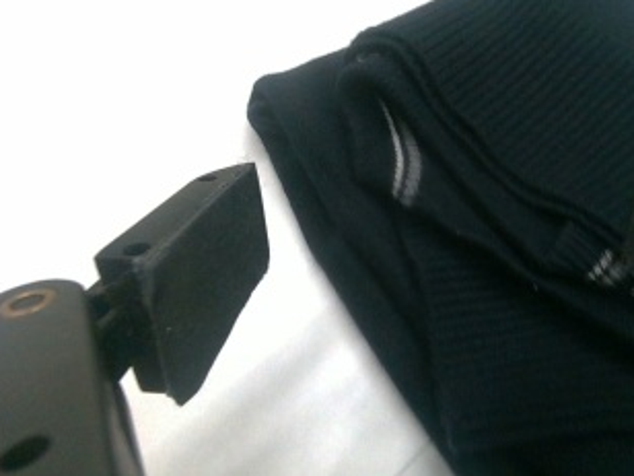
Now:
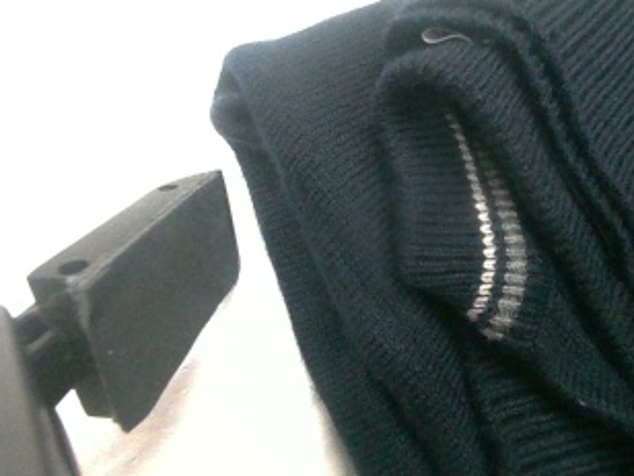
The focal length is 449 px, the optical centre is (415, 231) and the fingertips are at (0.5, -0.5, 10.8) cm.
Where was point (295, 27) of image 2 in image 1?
[296, 63]
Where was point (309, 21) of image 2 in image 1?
[302, 59]
